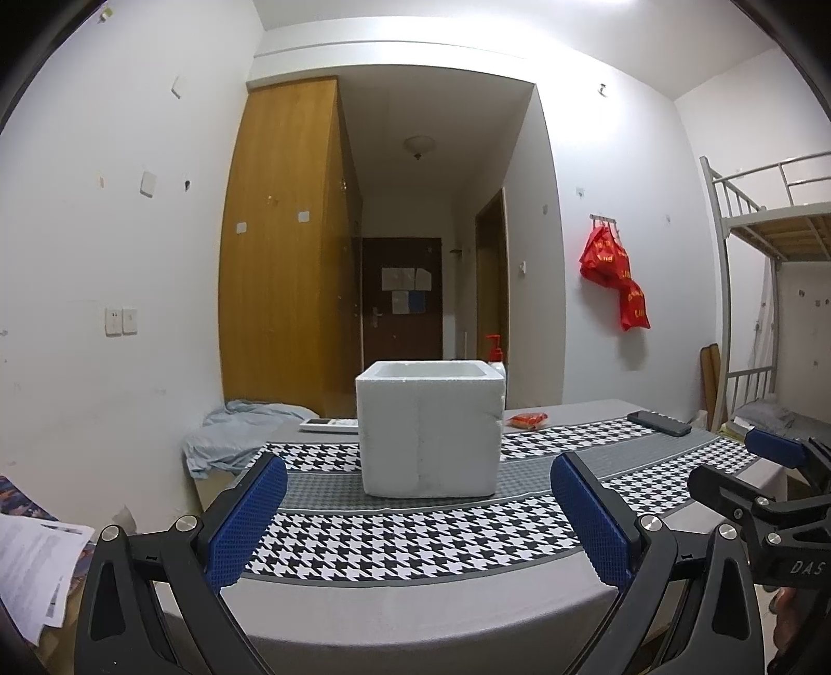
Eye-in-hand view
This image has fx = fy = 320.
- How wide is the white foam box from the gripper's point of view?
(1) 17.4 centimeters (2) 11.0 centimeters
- (1) 17.4 centimeters
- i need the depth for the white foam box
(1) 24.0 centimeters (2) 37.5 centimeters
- (2) 37.5 centimeters
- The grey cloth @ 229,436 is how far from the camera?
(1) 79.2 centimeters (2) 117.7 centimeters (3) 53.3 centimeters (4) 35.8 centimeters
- (2) 117.7 centimeters
